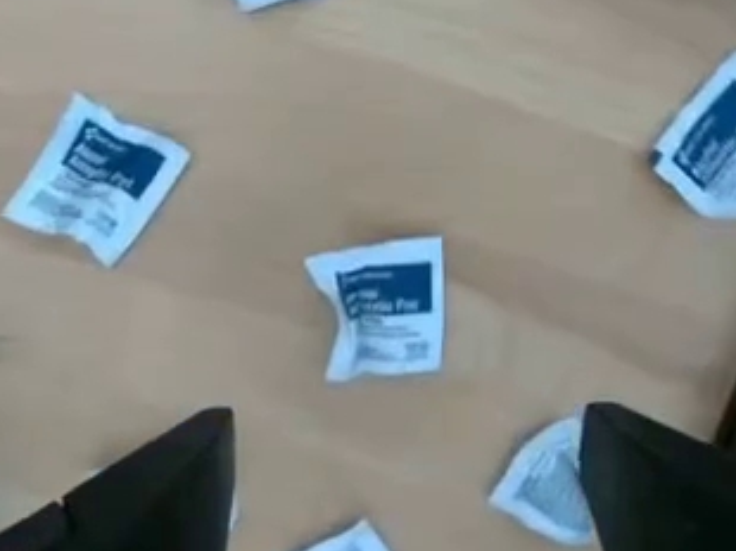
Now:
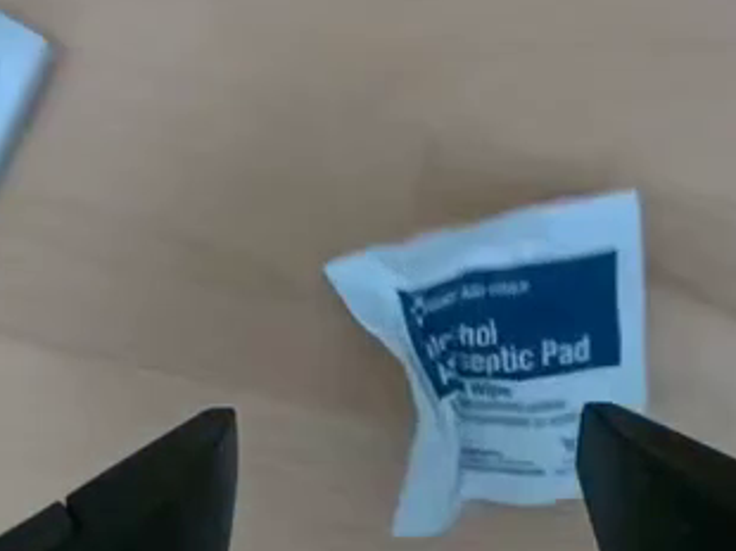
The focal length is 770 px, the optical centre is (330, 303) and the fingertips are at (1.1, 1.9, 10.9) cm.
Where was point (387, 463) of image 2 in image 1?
[324, 347]
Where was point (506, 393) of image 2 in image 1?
[380, 321]
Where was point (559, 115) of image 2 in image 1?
[409, 200]
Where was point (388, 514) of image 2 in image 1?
[323, 371]
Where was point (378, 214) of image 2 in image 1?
[327, 237]
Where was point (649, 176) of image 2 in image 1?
[447, 229]
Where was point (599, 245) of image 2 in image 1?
[424, 259]
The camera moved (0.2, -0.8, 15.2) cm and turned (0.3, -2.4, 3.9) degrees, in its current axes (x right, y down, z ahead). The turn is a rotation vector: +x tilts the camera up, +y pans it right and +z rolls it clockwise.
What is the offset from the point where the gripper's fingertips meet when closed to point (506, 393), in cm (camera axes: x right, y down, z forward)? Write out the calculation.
In image 1: (380, 321)
Lens distortion: small
Without the rotation = (380, 321) rotated by (-0.3, 2.4, -3.9) degrees = (414, 321)
Disparity in x = 414 − 506 = -92 px
Pixels from centre = 414 − 330 = 84 px
Depth = (focal length × move right − pixels from centre × move ahead) ÷ disparity = (770 × 0.2 − 84 × 15.2) ÷ (-92) = (154 − 1276.8) ÷ (-92) = -1122.8 ÷ (-92) = 12.2 cm
Right of the camera = (x − centre x) × depth ÷ focal length = (506 − 330) × 12.2 ÷ 770 = 2.8 cm
Down from the camera = (y − centre y) × depth ÷ focal length = (393 − 303) × 12.2 ÷ 770 = 1.4 cm
From the fingertips = (right, down, depth) − fingertips = (2.8, 1.4, 12.2) − (1.1, 1.9, 10.9) = (1.7, -0.5, 1.3) cm
Is that point where the fingertips would close? maybe
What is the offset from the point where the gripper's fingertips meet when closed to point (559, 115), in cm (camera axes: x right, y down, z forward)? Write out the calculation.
In image 1: (409, 200)
Lens distortion: small
Without the rotation = (409, 200) rotated by (-0.3, 2.4, -3.9) degrees = (435, 197)
Disparity in x = 435 − 559 = -124 px
Pixels from centre = 435 − 330 = 105 px
Depth = (focal length × move right − pixels from centre × move ahead) ÷ disparity = (770 × 0.2 − 105 × 15.2) ÷ (-124) = (154 − 1596) ÷ (-124) = -1442 ÷ (-124) = 11.6 cm
Right of the camera = (x − centre x) × depth ÷ focal length = (559 − 330) × 11.6 ÷ 770 = 3.4 cm
Down from the camera = (y − centre y) × depth ÷ focal length = (115 − 303) × 11.6 ÷ 770 = -2.8 cm
From the fingertips = (right, down, depth) − fingertips = (3.4, -2.8, 11.6) − (1.1, 1.9, 10.9) = (2.3, -4.7, 0.7) cm
Is that point where the fingertips would close? no
